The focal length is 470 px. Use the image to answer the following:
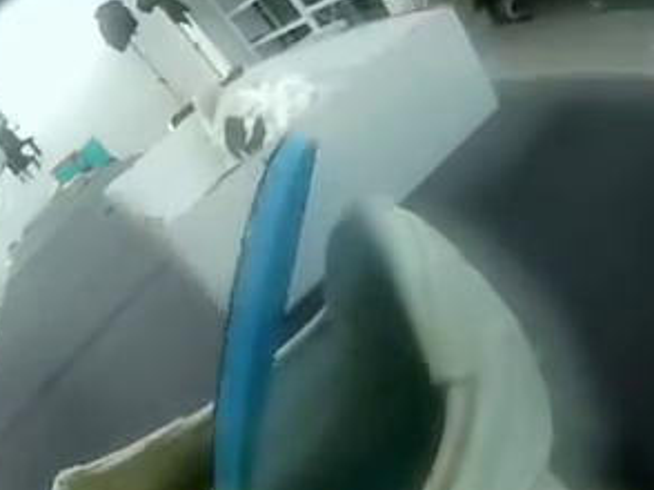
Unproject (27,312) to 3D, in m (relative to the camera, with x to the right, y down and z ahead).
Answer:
(-0.613, 0.123, 0.821)

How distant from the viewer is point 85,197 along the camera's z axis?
1644 millimetres

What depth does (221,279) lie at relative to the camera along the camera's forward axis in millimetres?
279

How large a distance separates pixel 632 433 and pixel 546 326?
0.068 m

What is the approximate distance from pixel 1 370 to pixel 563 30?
10.542 ft

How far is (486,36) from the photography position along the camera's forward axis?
3040 millimetres

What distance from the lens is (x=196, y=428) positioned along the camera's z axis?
0.121m

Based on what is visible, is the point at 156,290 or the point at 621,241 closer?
the point at 621,241

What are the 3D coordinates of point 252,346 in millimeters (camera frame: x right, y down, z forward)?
(-14, 19, 85)

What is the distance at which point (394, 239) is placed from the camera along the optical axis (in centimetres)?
11.0

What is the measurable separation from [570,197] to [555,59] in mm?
2498

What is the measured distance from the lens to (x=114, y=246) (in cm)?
74.9

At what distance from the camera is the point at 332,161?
0.996 feet

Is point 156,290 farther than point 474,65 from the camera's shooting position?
Yes

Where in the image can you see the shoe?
[452, 419]

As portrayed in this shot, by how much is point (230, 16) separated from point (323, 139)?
475.7cm

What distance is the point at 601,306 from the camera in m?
0.187

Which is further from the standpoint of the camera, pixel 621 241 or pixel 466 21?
pixel 466 21
